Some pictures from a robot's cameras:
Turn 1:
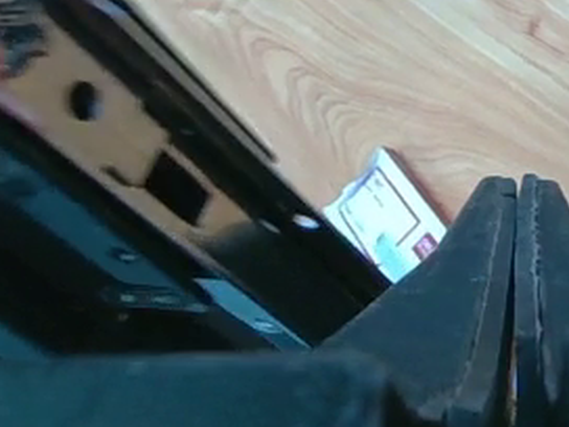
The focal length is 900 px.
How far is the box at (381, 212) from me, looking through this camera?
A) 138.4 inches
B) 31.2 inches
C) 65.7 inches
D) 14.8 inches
D)
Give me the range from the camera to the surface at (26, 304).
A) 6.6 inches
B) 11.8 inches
A)
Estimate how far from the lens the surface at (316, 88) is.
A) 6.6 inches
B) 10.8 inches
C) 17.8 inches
C)
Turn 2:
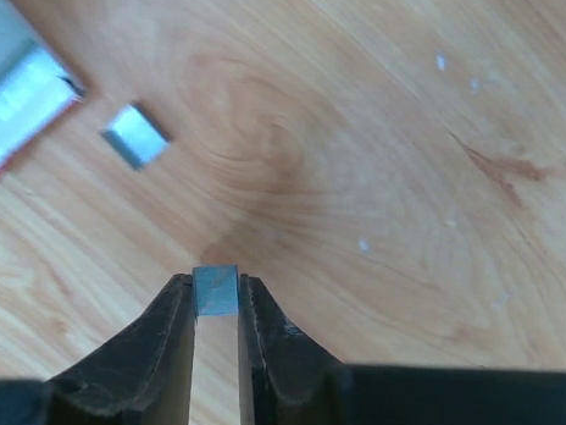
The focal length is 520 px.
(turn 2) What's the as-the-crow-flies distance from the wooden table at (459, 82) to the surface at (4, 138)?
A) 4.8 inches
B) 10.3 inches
A)
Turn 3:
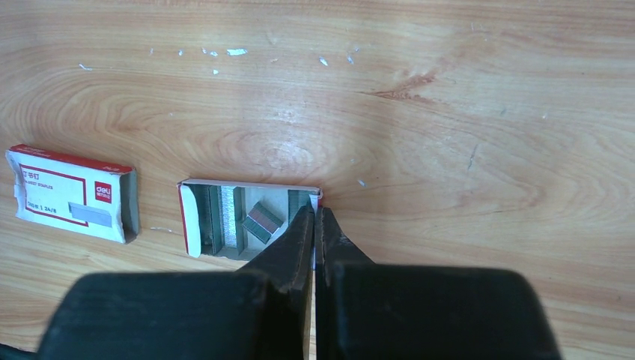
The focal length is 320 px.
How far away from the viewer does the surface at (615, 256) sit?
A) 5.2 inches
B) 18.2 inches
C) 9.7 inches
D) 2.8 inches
A)
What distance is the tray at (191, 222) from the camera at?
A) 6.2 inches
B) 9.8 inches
A)
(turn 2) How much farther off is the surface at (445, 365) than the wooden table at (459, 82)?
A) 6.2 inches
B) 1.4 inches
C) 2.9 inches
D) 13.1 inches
B)
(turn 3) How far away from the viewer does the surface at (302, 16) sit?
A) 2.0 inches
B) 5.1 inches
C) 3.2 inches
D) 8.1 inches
B)
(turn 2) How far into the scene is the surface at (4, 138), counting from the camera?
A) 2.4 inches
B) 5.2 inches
B)
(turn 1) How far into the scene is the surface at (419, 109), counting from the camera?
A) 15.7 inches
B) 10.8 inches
A)
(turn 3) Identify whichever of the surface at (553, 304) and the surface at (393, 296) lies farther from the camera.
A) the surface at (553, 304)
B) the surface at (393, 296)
A)
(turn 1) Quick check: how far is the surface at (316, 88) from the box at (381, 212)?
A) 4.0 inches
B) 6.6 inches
A)
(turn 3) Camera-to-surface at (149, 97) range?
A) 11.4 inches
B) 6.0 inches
B)
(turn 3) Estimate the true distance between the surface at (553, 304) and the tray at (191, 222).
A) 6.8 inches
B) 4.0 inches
A)
